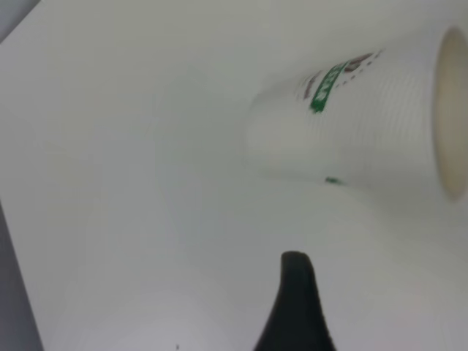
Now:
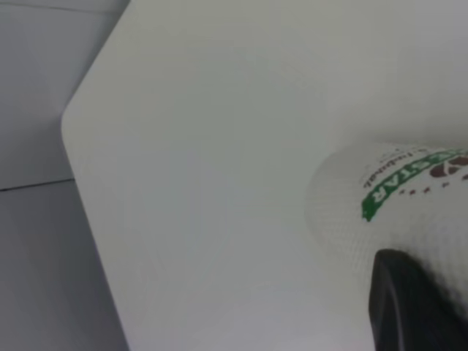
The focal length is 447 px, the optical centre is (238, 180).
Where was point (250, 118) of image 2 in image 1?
[180, 75]
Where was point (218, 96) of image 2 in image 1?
[153, 59]
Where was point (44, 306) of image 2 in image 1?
out of view
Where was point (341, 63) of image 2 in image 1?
[251, 38]
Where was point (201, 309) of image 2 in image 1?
[123, 237]
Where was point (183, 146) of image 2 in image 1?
[116, 100]
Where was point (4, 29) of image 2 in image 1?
out of view
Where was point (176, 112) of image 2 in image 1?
[112, 71]
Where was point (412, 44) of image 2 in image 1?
[296, 27]
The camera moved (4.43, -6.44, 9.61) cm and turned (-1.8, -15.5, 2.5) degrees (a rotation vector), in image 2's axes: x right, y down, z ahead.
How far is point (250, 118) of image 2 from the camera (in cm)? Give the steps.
Same point in image 1: (180, 75)
Lens distortion: small
Without the rotation = (180, 75) rotated by (1.8, 15.5, -2.5) degrees = (297, 60)
Parallax in y = 60 - 118 = -58 px
Pixels from centre = 60 - 180 = -120 px
Depth = (focal length · move down - pixels from centre · move ahead) / parallax = (447 · (-6.44) - (-120) · 9.61) / (-58) = (-2878.68 - (-1153.2)) / (-58) = -1725.48 / (-58) = 29.7 cm
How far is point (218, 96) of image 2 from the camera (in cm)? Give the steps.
Same point in image 1: (153, 59)
Lens distortion: small
Without the rotation = (153, 59) rotated by (1.8, 15.5, -2.5) degrees = (269, 47)
Parallax in x = 269 - 218 = 51 px
Pixels from centre = 269 - 238 = 31 px
Depth = (focal length · move right - pixels from centre · move ahead) / parallax = (447 · 4.43 - 31 · 9.61) / 51 = (1980.21 - 297.91) / 51 = 1682.3 / 51 = 33.0 cm
